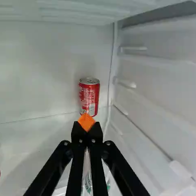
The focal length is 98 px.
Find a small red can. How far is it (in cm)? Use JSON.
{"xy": [89, 95], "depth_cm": 25.0}
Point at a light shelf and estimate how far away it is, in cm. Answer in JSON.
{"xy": [45, 128], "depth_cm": 32.1}
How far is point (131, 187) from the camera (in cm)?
8.0
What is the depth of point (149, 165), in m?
0.225
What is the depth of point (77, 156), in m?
0.110
